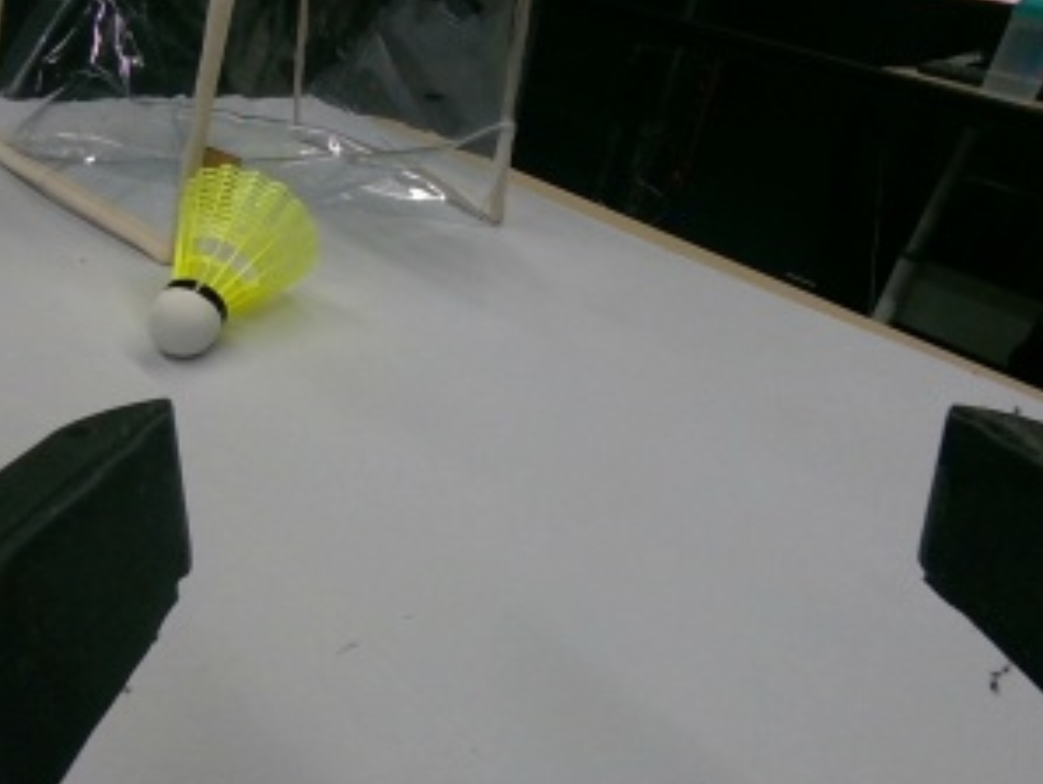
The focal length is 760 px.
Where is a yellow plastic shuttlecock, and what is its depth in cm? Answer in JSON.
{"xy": [246, 229], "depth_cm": 31.4}
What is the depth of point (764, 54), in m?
1.116
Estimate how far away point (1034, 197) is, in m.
1.406
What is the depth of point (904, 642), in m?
0.235
